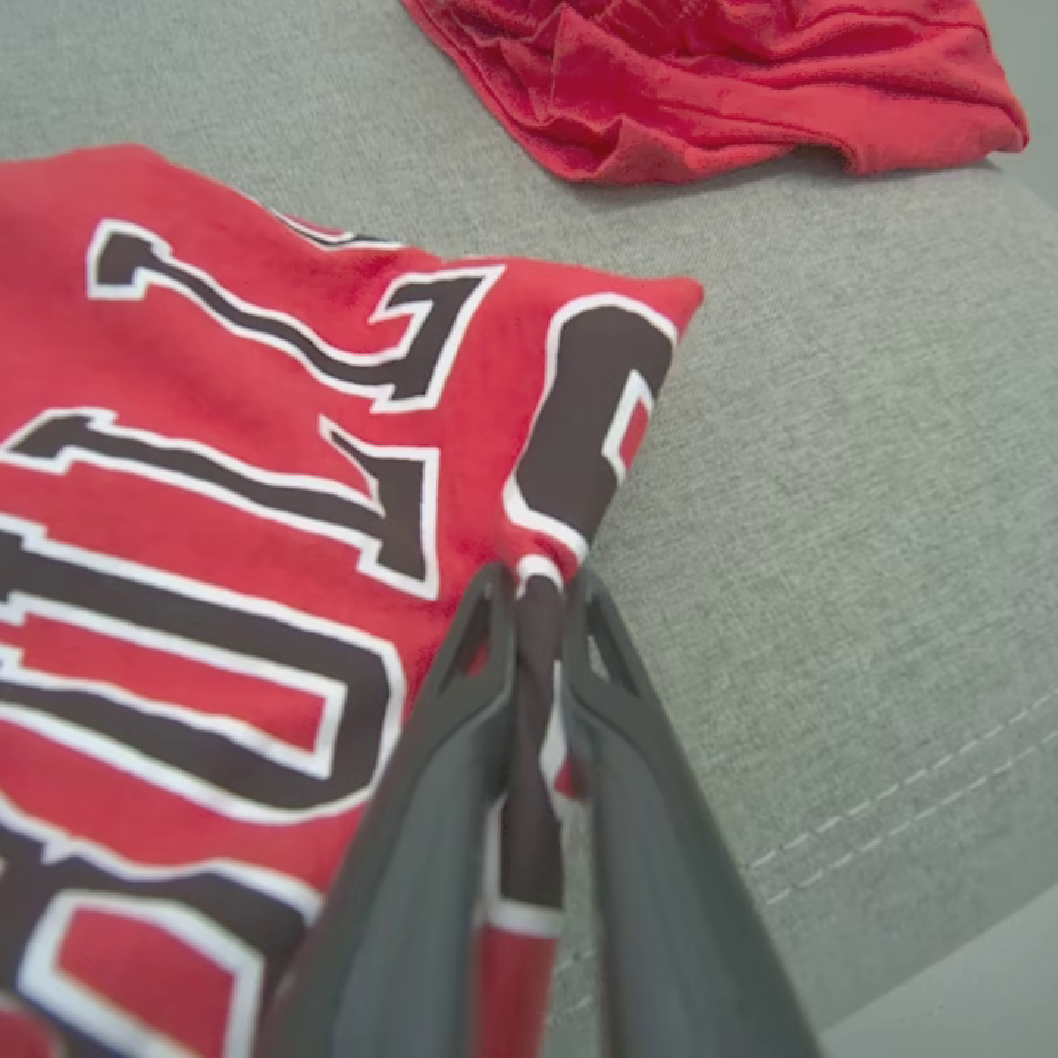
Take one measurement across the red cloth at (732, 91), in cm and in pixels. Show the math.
True size ~ 14.8 cm
Edges: (478, 91), (1011, 91)
Size in the image = 1011 - 478 = 533 px
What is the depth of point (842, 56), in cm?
18.7
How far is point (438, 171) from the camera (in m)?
0.188
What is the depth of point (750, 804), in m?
0.115
